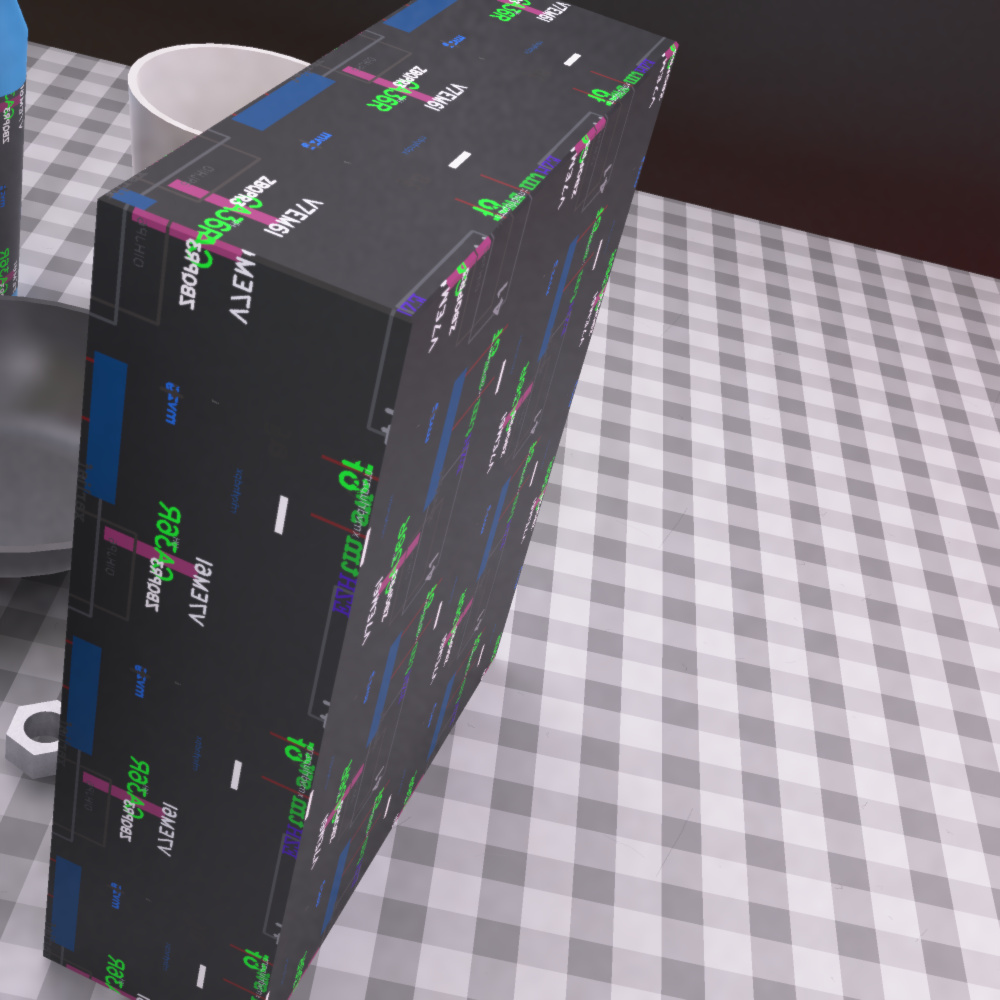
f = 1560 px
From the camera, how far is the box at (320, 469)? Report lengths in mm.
282 millimetres
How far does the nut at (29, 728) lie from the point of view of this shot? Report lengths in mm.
448 millimetres
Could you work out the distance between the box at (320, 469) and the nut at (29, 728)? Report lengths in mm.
208 millimetres
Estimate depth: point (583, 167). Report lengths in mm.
342 millimetres
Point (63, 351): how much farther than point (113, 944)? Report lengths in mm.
183 millimetres
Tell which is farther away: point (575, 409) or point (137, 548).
Point (575, 409)
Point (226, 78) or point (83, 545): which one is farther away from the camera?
Point (226, 78)
